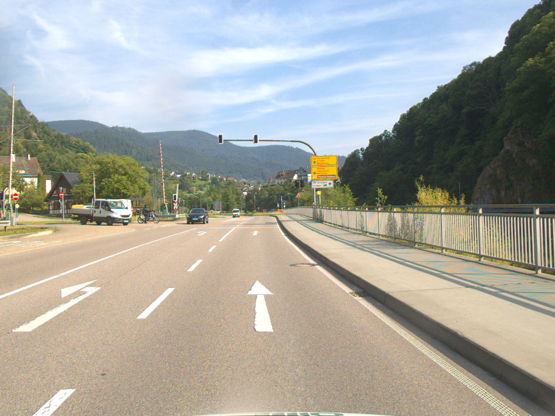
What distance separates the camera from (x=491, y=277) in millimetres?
10290

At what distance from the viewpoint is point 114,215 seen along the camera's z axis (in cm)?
4786

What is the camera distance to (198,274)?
13291 millimetres

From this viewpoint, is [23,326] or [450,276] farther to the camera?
[450,276]

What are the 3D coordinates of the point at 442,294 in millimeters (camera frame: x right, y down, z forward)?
(2529, 1269, 8649)

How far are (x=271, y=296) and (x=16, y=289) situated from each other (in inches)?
194

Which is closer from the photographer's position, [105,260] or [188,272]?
[188,272]

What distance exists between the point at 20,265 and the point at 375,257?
9.67 metres

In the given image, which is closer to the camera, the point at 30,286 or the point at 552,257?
the point at 552,257

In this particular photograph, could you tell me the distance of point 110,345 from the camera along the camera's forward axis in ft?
20.6

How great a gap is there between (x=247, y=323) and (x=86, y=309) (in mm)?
2662

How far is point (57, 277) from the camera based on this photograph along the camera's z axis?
12.5 metres

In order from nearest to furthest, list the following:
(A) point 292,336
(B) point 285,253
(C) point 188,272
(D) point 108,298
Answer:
1. (A) point 292,336
2. (D) point 108,298
3. (C) point 188,272
4. (B) point 285,253

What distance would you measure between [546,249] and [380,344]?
5.06 metres

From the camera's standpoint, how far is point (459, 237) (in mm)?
13774

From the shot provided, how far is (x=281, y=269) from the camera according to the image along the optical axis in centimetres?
1429

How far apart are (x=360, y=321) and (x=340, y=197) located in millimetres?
40679

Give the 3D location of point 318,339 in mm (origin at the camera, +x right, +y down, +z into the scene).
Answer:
(481, 1475, 6614)

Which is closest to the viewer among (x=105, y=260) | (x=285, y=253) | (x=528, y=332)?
(x=528, y=332)

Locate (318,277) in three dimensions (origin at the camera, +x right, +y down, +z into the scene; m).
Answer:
(0.94, 1.50, 12.70)

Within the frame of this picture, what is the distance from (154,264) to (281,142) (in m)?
32.6

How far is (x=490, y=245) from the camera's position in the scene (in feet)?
39.8

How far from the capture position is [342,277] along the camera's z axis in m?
12.6
